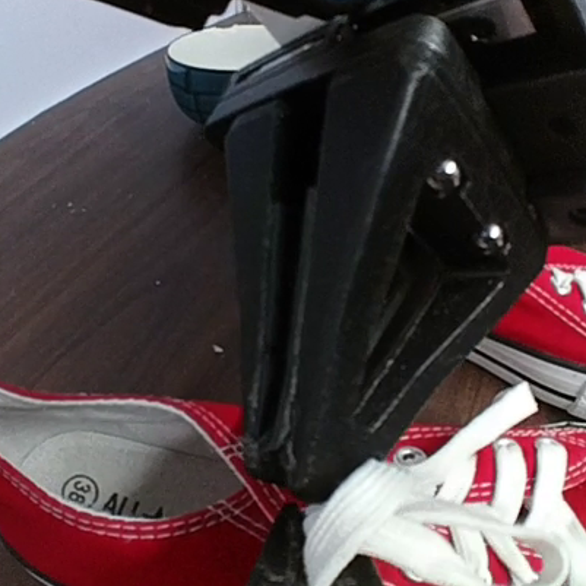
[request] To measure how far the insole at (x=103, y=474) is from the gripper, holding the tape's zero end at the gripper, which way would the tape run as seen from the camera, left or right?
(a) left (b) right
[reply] a
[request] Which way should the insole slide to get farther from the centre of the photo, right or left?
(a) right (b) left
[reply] b
